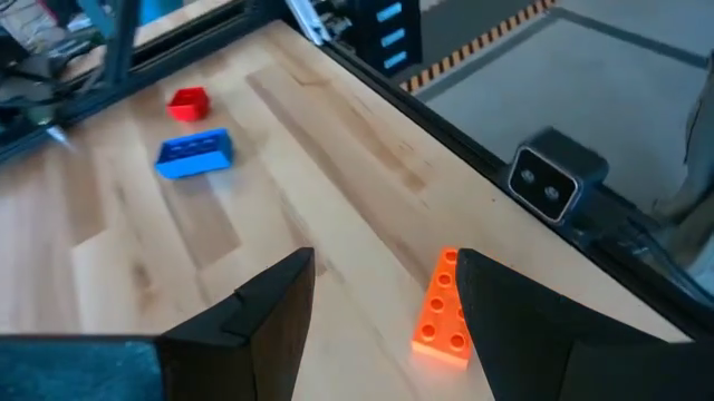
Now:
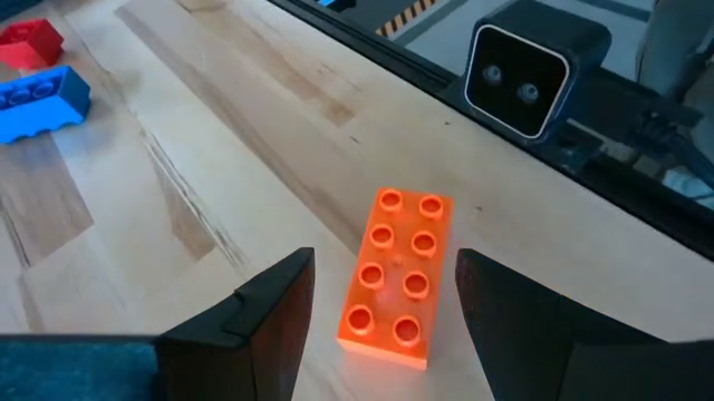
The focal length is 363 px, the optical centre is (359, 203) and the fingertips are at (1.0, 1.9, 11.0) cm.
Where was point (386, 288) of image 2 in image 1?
[446, 313]
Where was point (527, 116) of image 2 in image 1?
[550, 207]
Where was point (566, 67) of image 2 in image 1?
[575, 184]
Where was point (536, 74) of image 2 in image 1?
[556, 182]
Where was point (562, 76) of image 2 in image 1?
[573, 189]
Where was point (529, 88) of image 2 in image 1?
[552, 190]
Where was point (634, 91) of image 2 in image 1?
[621, 204]
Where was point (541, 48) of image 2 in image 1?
[559, 170]
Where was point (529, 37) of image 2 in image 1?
[552, 160]
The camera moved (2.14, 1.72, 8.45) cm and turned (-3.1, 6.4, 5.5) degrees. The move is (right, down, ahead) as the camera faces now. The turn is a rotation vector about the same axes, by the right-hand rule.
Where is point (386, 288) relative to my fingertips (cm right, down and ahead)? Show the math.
Same point in image 1: (446, 313)
Lens distortion: small
Corrected for the turn = (446, 313) rotated by (3.1, -6.4, -5.5) degrees = (412, 283)
Parallax in x = 412 − 386 = 26 px
Pixels from centre = 412 − 359 = 53 px
Depth = (focal length × move right − pixels from centre × move ahead) ÷ parallax = (363 × 2.14 − 53 × 8.45) ÷ 26 = (776.82 − 447.85) ÷ 26 = 328.97 ÷ 26 = 12.7 cm
Right of the camera = (x − centre x) × depth ÷ focal length = (386 − 359) × 12.7 ÷ 363 = 0.9 cm
Down from the camera = (y − centre y) × depth ÷ focal length = (288 − 203) × 12.7 ÷ 363 = 3.0 cm
Offset = (right, down, depth) − fingertips = (0.9, 3.0, 12.7) − (1.0, 1.9, 11.0) = (-0.1, 1.1, 1.7) cm
Between the fingers? maybe
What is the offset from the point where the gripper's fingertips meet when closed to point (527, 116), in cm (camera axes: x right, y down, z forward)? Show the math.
Same point in image 1: (550, 207)
Lens distortion: small
Corrected for the turn = (550, 207) rotated by (3.1, -6.4, -5.5) degrees = (500, 172)
Parallax in y = 172 − 116 = 56 px
Pixels from centre = 172 − 203 = -31 px
Depth = (focal length × move down − pixels from centre × move ahead) ÷ parallax = (363 × 1.72 − (-31) × 8.45) ÷ 56 = (624.36 − (-261.95)) ÷ 56 = 886.31 ÷ 56 = 15.8 cm
Right of the camera = (x − centre x) × depth ÷ focal length = (527 − 359) × 15.8 ÷ 363 = 7.3 cm
Down from the camera = (y − centre y) × depth ÷ focal length = (116 − 203) × 15.8 ÷ 363 = -3.8 cm
Offset = (right, down, depth) − fingertips = (7.3, -3.8, 15.8) − (1.0, 1.9, 11.0) = (6.3, -5.7, 4.8) cm
Between the fingers? no
